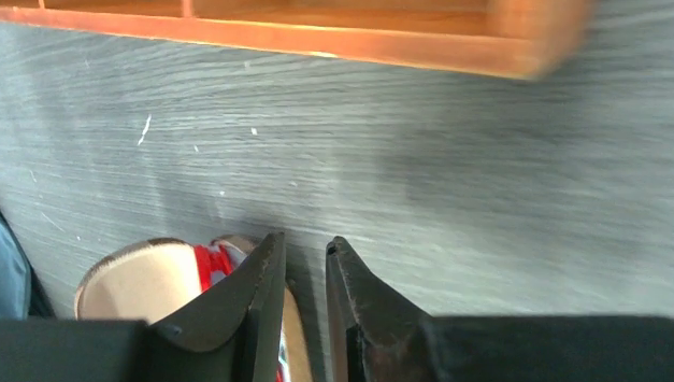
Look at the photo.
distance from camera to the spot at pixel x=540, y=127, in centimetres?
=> 12.8 centimetres
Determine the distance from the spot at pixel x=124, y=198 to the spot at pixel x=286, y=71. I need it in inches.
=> 6.5 inches
